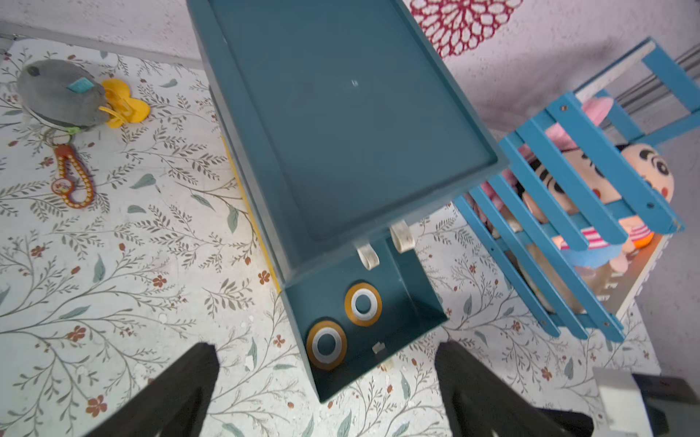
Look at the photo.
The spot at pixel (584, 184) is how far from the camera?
294 millimetres
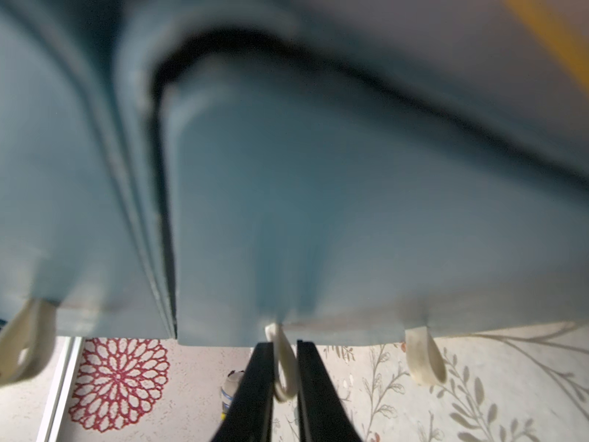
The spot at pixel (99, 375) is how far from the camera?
538 millimetres
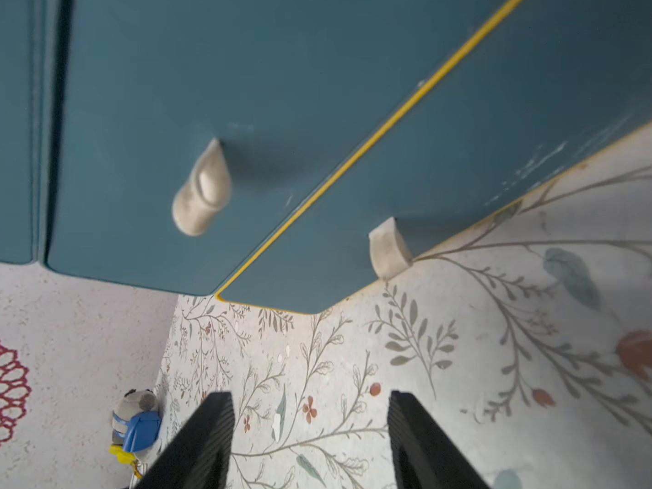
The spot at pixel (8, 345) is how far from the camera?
470 millimetres
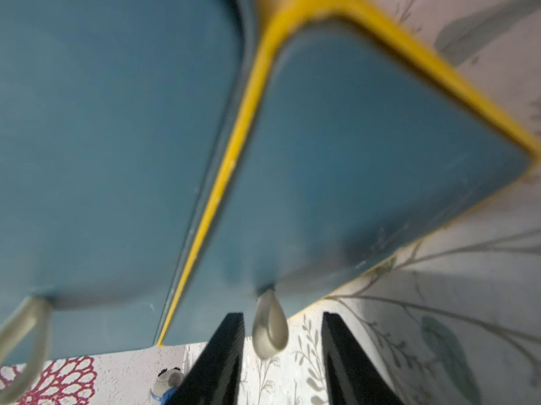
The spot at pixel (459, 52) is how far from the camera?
78 millimetres
